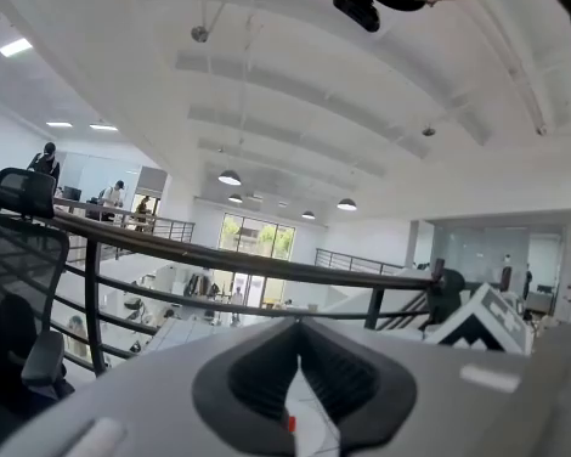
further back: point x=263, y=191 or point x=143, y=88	Point x=263, y=191
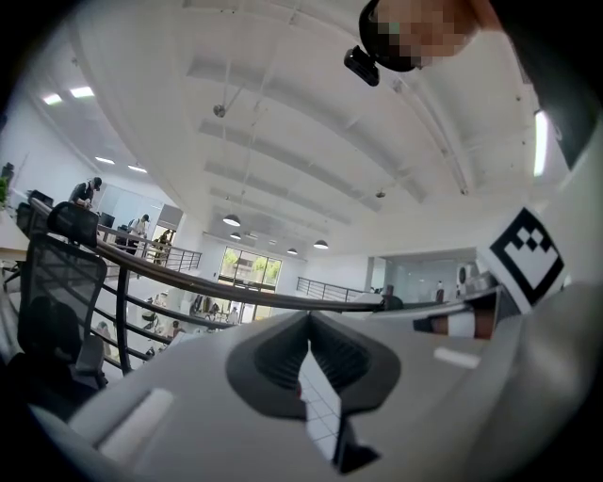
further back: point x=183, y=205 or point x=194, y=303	Point x=194, y=303
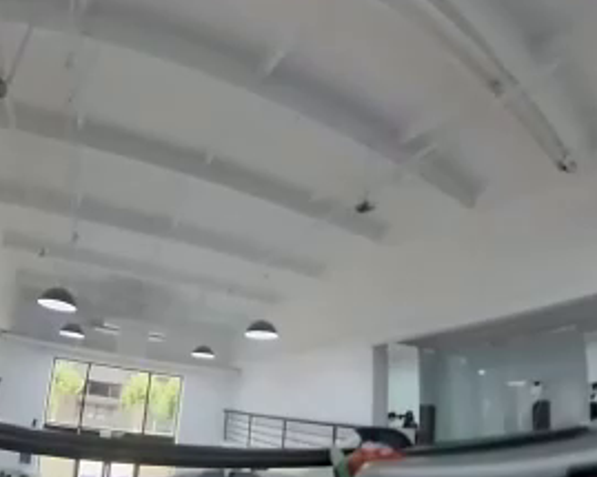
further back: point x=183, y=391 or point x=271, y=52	Point x=183, y=391
